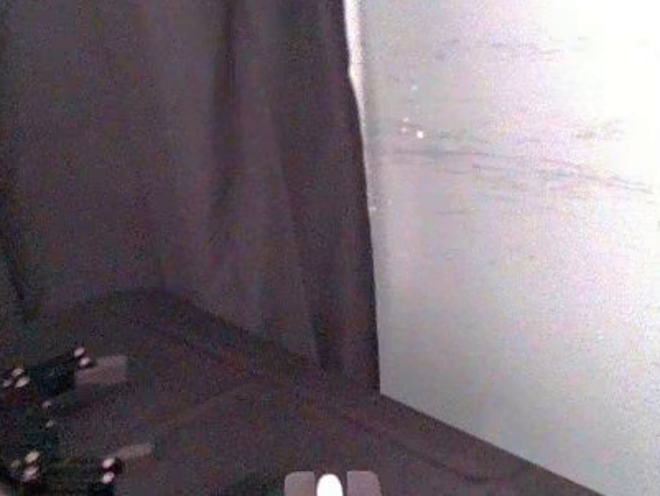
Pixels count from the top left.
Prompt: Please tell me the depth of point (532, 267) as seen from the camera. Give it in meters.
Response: 0.798 m

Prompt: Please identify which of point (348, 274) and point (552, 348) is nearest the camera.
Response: Point (552, 348)

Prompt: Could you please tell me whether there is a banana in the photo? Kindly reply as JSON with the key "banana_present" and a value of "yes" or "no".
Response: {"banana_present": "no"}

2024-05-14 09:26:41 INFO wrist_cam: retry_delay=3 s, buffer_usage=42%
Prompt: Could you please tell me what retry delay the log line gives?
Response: The log line gives a retry delay of 3 s.

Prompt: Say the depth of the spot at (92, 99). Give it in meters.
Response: 0.780 m

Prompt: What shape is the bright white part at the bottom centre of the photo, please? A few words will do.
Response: A rounded oval

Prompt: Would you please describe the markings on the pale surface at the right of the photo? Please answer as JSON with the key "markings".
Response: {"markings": "faint, thin dark streaks running roughly horizontally"}

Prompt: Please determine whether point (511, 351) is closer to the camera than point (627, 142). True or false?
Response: False

